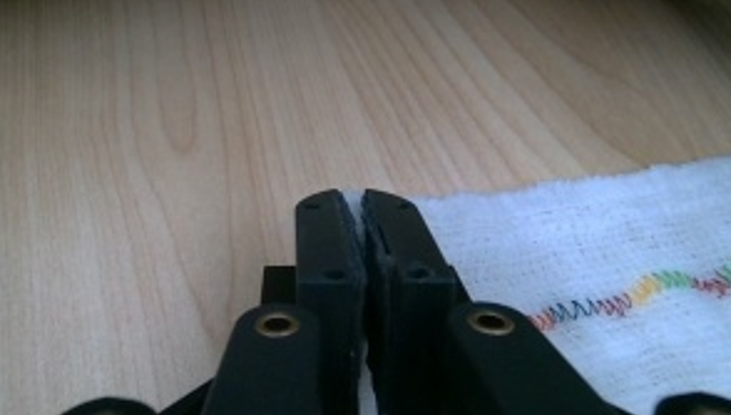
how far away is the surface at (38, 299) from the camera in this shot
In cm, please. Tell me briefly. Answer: 10.7 centimeters or so.
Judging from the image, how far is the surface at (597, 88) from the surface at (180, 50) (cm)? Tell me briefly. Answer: Roughly 12.2 centimeters.
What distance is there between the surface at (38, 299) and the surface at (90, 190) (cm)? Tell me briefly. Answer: Best guess: 2.7 centimeters.
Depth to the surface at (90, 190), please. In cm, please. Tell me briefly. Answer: The camera is 12.0 centimeters from the surface at (90, 190).
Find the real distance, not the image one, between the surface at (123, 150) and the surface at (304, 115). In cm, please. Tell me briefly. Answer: Roughly 4.7 centimeters in a straight line.
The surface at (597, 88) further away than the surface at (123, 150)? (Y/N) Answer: Y.
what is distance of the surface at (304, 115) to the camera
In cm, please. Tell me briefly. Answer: I'd say 14.2 centimeters.
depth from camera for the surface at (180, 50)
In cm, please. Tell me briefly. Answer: It's about 14.4 centimeters away.
